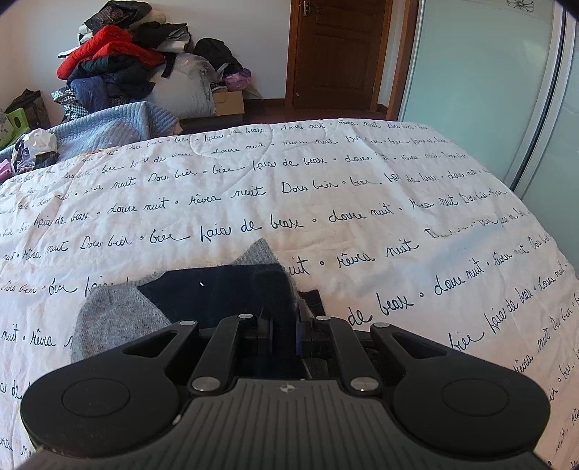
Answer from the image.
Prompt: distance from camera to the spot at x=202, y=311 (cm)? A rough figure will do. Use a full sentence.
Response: Measured from the camera, the spot at x=202, y=311 is 20cm away.

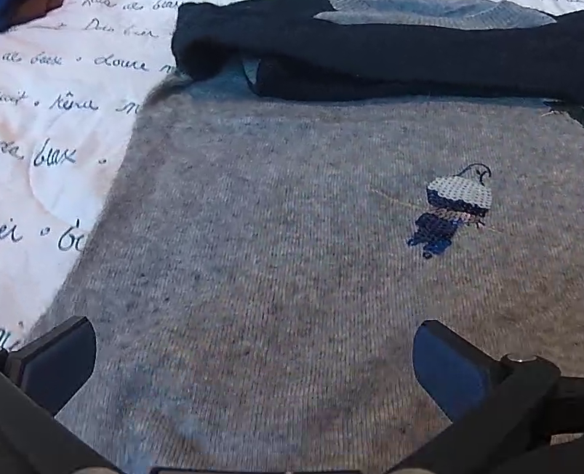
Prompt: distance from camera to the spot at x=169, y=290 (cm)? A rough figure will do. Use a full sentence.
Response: Measured from the camera, the spot at x=169, y=290 is 23cm away.

